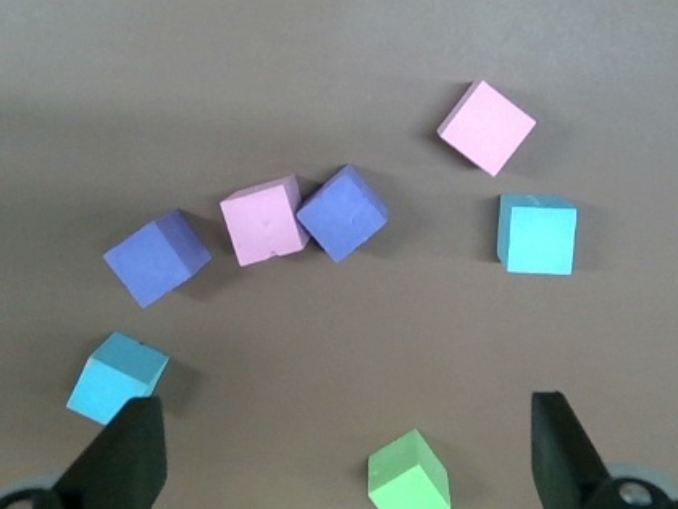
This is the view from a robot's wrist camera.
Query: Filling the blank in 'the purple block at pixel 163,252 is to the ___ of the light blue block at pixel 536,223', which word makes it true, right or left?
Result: Left
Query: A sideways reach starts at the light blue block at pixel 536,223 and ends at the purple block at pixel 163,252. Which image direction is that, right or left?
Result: Left
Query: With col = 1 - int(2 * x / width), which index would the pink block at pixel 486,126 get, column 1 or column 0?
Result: Column 0
